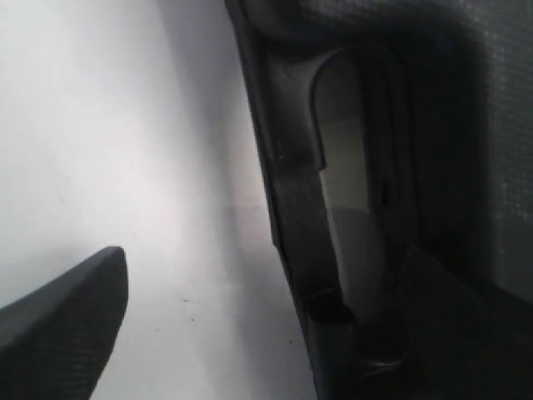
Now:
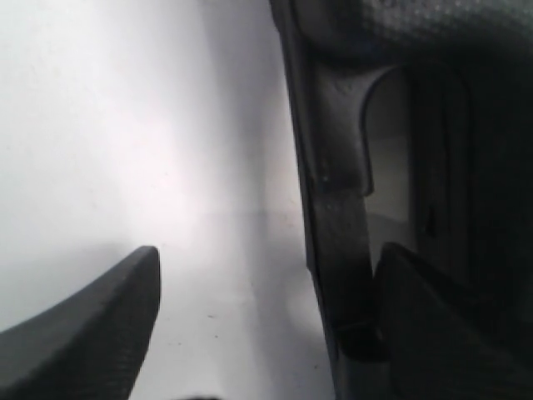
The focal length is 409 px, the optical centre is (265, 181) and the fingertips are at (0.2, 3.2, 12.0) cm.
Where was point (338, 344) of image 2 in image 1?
[306, 312]
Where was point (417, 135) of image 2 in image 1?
[370, 116]
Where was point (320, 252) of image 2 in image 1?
[282, 225]
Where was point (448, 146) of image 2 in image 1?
[393, 122]
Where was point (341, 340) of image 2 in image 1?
[308, 307]
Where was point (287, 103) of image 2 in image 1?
[244, 90]
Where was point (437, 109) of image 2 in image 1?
[384, 90]
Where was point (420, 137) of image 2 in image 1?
[372, 118]
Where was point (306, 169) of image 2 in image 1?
[264, 151]
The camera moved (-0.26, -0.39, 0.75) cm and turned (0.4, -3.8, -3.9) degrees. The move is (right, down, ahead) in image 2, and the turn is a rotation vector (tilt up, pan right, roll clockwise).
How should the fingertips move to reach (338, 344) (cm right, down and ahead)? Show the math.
Same point in image 1: (306, 312)
Lens distortion: small
Without the rotation = (306, 312) rotated by (-0.4, 3.8, 3.9) degrees = (324, 320)
Parallax in y = 320 - 344 = -24 px
Pixels from centre = 320 - 181 = 139 px
Depth = (focal length * move down - pixels from centre * move ahead) / parallax = (409 * (-0.39) - 139 * 0.75) / (-24) = (-159.51 - 104.25) / (-24) = -263.76 / (-24) = 11.0 cm
Right of the camera = (x - centre x) * depth / focal length = (338 - 265) * 11.0 / 409 = 2.0 cm
Down from the camera = (y - centre y) * depth / focal length = (344 - 181) * 11.0 / 409 = 4.4 cm
Offset = (right, down, depth) - fingertips = (2.0, 4.4, 11.0) - (0.2, 3.2, 12.0) = (1.8, 1.2, -1.0) cm
Would closing now pinch that exact spot? yes
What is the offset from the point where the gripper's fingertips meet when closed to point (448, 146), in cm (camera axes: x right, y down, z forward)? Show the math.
Same point in image 1: (393, 122)
Lens distortion: small
Without the rotation = (393, 122) rotated by (-0.4, 3.8, 3.9) degrees = (427, 134)
Parallax in x = 427 - 448 = -21 px
Pixels from centre = 427 - 265 = 162 px
Depth = (focal length * move right - pixels from centre * move ahead) / parallax = (409 * (-0.26) - 162 * 0.75) / (-21) = (-106.34 - 121.5) / (-21) = -227.84 / (-21) = 10.8 cm
Right of the camera = (x - centre x) * depth / focal length = (448 - 265) * 10.8 / 409 = 4.8 cm
Down from the camera = (y - centre y) * depth / focal length = (146 - 181) * 10.8 / 409 = -0.9 cm
Offset = (right, down, depth) - fingertips = (4.8, -0.9, 10.8) - (0.2, 3.2, 12.0) = (4.6, -4.1, -1.2) cm
Would closing now pinch that exact spot? no
